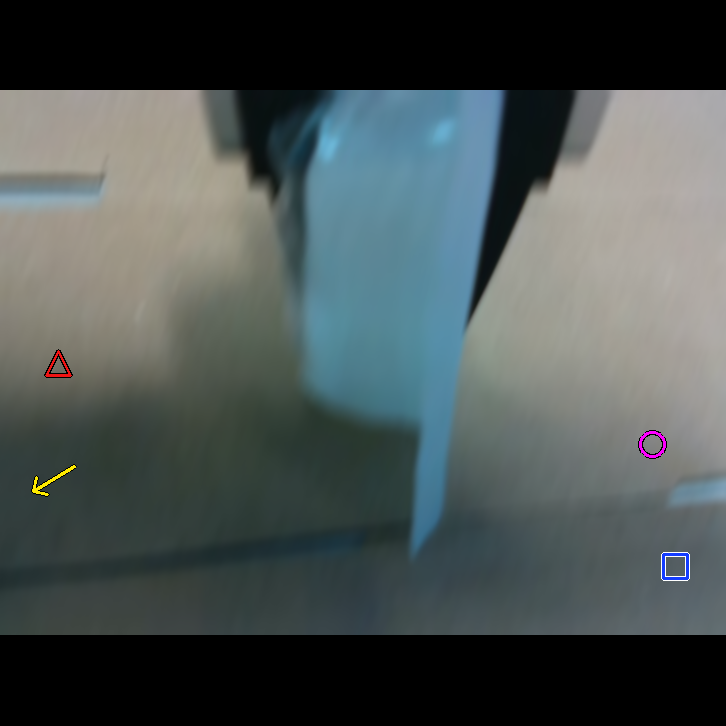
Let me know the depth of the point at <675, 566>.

The distance between the lens and the point at <675, 566> is 4.3 inches.

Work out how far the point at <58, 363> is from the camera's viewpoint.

Seen from the camera, the point at <58, 363> lies at a depth of 4.6 inches.

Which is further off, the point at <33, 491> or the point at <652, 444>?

Depth comparison of the point at <33, 491> and the point at <652, 444>: the farther is the point at <652, 444>.

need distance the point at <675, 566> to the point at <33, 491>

distance from the point at <675, 566> to the point at <33, 491> is roughly 3.8 inches

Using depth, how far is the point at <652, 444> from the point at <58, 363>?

The real-world distance between the point at <652, 444> and the point at <58, 363> is approximately 4.0 inches.

